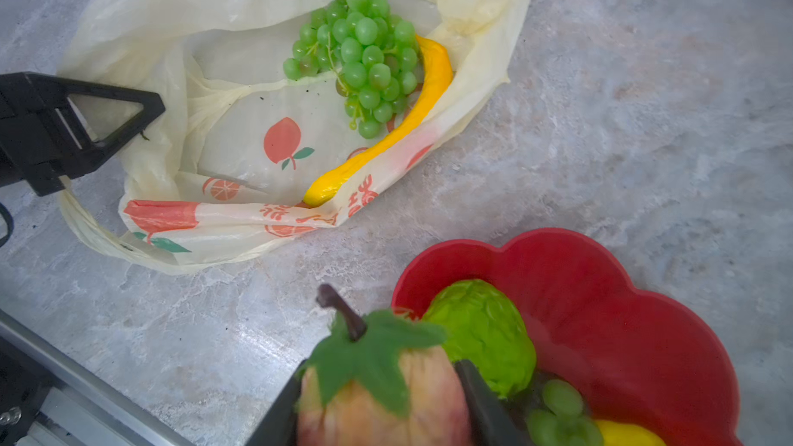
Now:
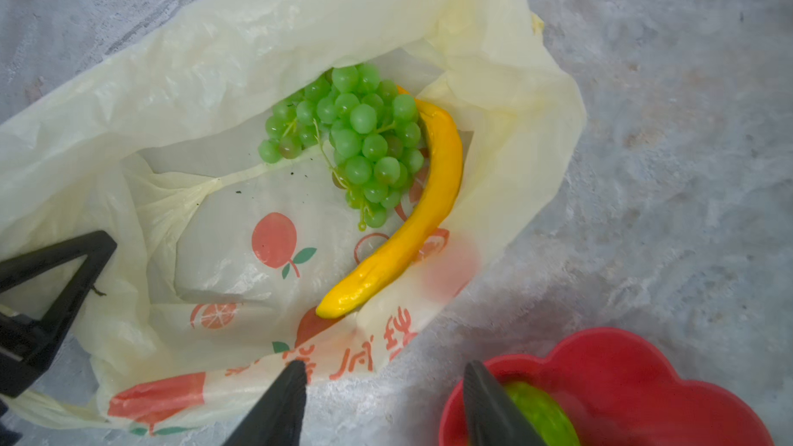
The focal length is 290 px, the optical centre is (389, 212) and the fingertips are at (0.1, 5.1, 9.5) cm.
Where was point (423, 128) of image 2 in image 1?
[421, 60]
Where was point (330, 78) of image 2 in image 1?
[345, 1]
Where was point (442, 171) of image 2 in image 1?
[430, 91]
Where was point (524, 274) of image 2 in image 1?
[501, 201]
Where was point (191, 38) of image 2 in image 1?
out of view
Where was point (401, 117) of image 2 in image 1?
[401, 40]
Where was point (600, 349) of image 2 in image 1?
[557, 250]
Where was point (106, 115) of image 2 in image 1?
out of view
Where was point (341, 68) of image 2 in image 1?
out of view
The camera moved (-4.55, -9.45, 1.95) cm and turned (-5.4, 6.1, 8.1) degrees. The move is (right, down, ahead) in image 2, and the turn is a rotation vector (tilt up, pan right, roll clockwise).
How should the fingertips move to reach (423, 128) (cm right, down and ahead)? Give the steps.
Match in image 1: (421, 60)
Lens distortion: small
Without the rotation = (421, 60) rotated by (5.4, -6.1, -8.1) degrees = (366, 23)
Disparity in y = 23 - 128 = -105 px
Pixels from centre = 23 - 212 = -189 px
Depth = (focal length × move down - pixels from centre × move ahead) / disparity = (290 × (-9.45) - (-189) × 1.95) / (-105) = (-2740.5 - (-368.55)) / (-105) = -2371.95 / (-105) = 22.6 cm
Right of the camera ≈ 2.7 cm
Down from the camera ≈ -6.1 cm
Offset = (right, down, depth) - fingertips = (2.7, -6.1, 22.6) - (0.1, 5.1, 9.5) = (2.6, -11.2, 13.1) cm
Is that point where the fingertips would close? no
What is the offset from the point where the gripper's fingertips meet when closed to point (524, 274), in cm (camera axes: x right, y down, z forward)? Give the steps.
Match in image 1: (501, 201)
Lens distortion: small
Without the rotation = (501, 201) rotated by (5.4, -6.1, -8.1) degrees = (463, 161)
Disparity in y = 161 - 274 = -113 px
Pixels from centre = 161 - 212 = -51 px
Depth = (focal length × move down - pixels from centre × move ahead) / disparity = (290 × (-9.45) - (-51) × 1.95) / (-113) = (-2740.5 - (-99.45)) / (-113) = -2641.05 / (-113) = 23.4 cm
Right of the camera ≈ 11.0 cm
Down from the camera ≈ 4.7 cm
Offset = (right, down, depth) - fingertips = (11.0, 4.7, 23.4) - (0.1, 5.1, 9.5) = (10.9, -0.4, 13.9) cm
Is that point where the fingertips would close? no
